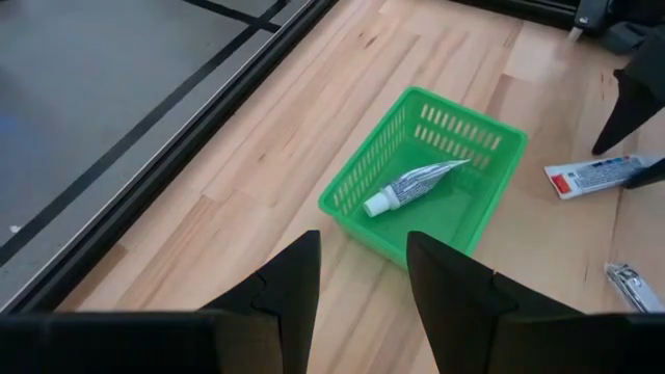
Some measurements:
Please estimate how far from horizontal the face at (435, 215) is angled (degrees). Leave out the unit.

1

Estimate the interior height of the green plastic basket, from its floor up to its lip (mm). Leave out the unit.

55

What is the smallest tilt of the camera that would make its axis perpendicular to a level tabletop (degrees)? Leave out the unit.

31

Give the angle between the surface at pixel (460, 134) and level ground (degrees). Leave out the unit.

77

